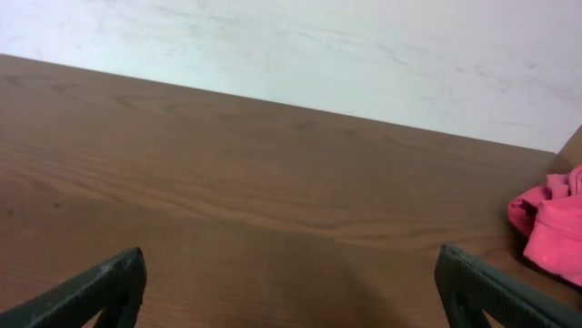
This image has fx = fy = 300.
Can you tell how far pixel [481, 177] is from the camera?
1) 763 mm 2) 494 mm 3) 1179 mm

2

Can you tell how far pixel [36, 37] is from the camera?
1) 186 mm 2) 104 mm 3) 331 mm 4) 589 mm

4

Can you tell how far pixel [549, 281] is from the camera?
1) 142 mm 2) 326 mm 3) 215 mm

2

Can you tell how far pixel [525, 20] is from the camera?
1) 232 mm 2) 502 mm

2

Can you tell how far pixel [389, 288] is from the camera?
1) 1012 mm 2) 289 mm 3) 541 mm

2

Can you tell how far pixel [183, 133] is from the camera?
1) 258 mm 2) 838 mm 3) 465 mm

3

